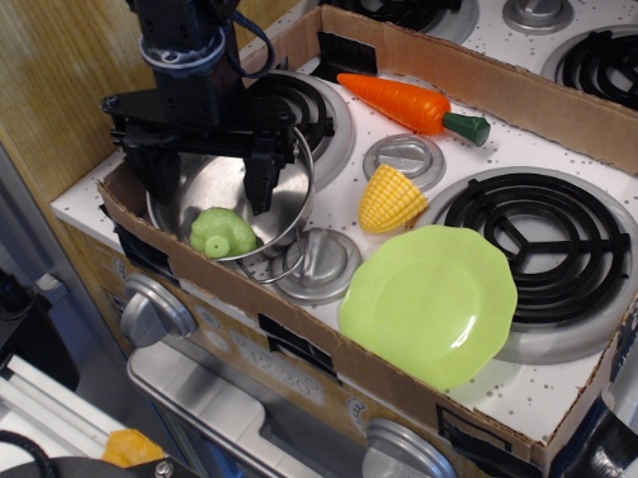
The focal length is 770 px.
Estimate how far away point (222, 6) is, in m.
0.351
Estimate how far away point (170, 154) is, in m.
0.439
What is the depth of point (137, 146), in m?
0.405
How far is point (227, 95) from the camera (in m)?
0.401
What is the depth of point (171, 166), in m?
0.444
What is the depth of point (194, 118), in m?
0.389
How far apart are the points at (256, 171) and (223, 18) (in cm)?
8.8
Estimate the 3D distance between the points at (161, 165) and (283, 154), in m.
0.073
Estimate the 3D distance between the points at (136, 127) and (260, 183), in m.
0.071
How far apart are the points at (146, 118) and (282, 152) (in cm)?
7.1
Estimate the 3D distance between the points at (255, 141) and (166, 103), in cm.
4.9
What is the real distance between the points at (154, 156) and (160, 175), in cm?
1.6
